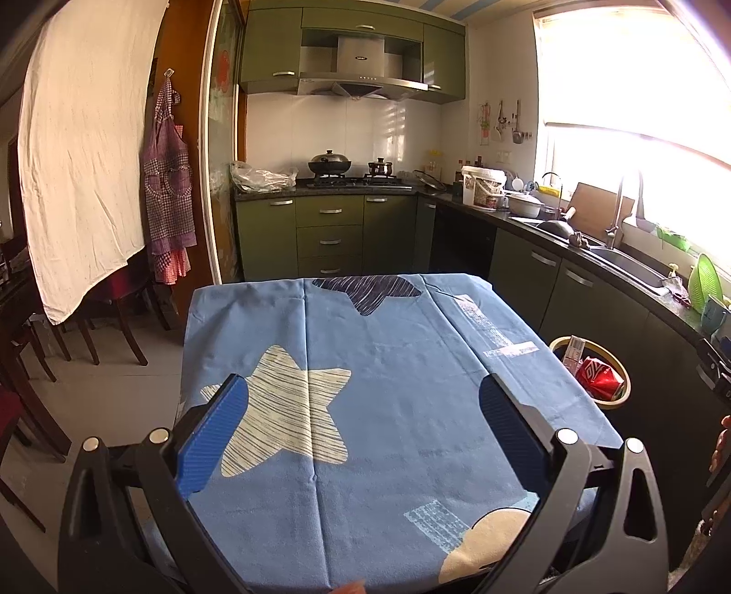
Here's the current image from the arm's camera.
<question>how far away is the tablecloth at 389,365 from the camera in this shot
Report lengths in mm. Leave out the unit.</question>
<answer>404</answer>
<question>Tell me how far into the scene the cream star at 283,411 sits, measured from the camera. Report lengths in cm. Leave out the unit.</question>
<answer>31.9</answer>
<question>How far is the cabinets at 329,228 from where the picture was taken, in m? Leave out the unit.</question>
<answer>1.894</answer>
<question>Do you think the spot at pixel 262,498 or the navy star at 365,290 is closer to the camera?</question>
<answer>spot at pixel 262,498</answer>
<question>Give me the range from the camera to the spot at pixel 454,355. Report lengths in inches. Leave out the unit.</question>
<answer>16.7</answer>
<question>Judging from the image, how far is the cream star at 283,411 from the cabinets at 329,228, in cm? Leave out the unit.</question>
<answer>170.1</answer>
